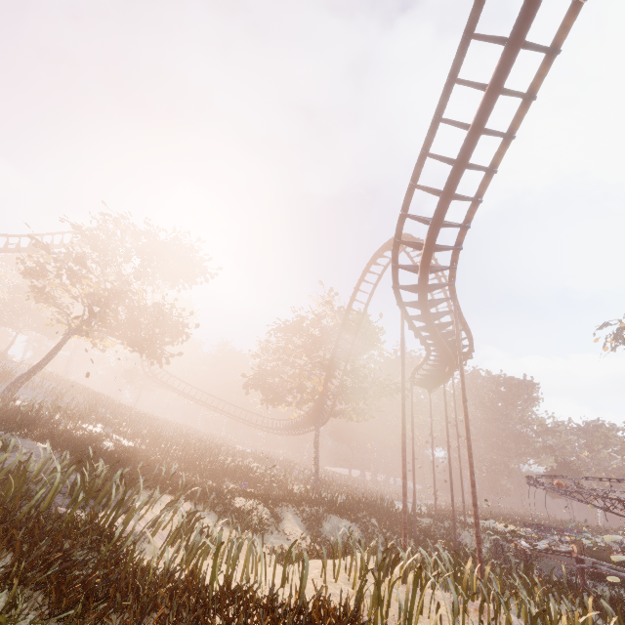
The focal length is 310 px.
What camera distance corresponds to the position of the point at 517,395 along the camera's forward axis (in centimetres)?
6738

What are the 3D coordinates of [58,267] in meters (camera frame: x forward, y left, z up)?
(18.88, 15.37, 2.74)

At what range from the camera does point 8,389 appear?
60.6 feet

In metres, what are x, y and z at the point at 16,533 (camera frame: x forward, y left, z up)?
(4.64, 4.40, -3.28)

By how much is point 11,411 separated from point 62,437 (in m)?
4.87

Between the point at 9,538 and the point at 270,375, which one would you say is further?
the point at 270,375

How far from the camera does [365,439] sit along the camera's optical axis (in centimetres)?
7038

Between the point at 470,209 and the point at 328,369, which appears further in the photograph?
the point at 328,369

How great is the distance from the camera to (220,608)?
484cm

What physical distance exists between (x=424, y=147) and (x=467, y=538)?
23754 millimetres

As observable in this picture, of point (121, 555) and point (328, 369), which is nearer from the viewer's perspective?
point (121, 555)

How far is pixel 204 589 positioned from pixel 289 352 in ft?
83.9

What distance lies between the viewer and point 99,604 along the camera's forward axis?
178 inches

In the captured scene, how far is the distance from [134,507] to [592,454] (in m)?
97.1

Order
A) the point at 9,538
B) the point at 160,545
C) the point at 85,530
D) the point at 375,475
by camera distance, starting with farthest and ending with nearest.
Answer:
the point at 375,475 → the point at 160,545 → the point at 85,530 → the point at 9,538

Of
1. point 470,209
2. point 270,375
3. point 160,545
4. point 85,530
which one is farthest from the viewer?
point 270,375

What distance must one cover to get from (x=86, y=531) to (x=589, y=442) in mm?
87482

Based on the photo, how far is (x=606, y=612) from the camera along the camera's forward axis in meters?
9.28

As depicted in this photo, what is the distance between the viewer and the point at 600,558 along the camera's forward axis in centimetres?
1437

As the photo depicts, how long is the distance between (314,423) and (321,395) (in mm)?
4735

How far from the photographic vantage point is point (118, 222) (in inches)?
864

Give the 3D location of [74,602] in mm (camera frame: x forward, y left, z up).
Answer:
(4227, 3216, -3916)

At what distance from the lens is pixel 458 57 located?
8.28 metres
